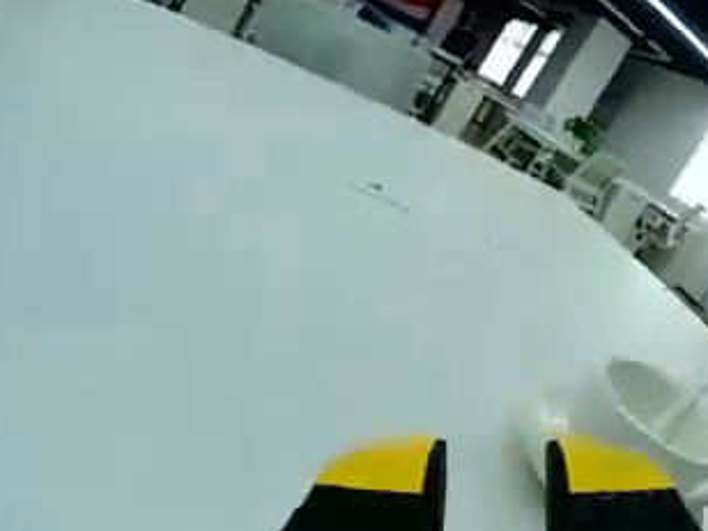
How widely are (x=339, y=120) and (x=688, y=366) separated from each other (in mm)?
635

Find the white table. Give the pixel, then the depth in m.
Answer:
(102, 247), 0.261 m

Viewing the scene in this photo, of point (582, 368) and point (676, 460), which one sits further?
point (582, 368)

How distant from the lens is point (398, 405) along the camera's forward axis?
266mm

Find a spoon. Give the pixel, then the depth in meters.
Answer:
[693,396], 0.258 meters

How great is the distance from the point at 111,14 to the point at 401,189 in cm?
59.9

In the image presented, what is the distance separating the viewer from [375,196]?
539 mm

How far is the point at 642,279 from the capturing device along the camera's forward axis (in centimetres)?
79.9

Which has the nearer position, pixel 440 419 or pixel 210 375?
pixel 210 375

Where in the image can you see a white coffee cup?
[649,417]

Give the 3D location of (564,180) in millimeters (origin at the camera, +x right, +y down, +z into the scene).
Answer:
(1753, -709, 3752)

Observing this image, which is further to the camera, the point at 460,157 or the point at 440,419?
the point at 460,157

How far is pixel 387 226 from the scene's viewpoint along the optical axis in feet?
1.577

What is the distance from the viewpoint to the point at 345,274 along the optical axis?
0.366m

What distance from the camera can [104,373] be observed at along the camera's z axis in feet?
0.639

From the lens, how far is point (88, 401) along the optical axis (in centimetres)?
17.9

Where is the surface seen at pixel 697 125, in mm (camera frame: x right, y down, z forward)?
(3865, -1587, 4347)

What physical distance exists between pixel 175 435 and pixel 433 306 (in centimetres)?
24.5

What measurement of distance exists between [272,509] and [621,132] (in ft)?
21.113

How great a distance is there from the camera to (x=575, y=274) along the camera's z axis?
0.630 meters
